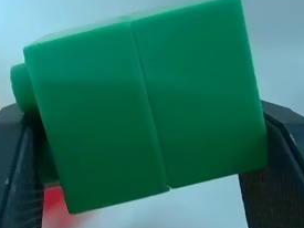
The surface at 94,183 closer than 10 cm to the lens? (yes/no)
Yes.

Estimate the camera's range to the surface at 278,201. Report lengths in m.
Approximately 0.078 m.

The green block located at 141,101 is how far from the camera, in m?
Approximately 0.079 m.

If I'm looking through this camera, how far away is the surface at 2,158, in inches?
Approximately 2.8 in.

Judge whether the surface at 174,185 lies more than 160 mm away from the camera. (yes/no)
No.

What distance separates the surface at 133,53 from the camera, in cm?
Approximately 7.7 cm.

